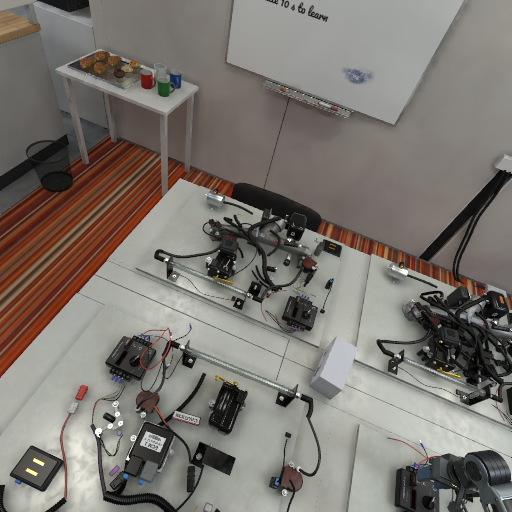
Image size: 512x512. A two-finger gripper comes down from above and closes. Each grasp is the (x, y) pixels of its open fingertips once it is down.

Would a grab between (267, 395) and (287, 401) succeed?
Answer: No

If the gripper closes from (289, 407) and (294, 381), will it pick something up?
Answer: Yes

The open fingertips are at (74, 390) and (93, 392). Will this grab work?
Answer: Yes

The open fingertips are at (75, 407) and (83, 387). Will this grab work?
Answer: No

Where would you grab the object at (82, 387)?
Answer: [[73, 391], [90, 394]]

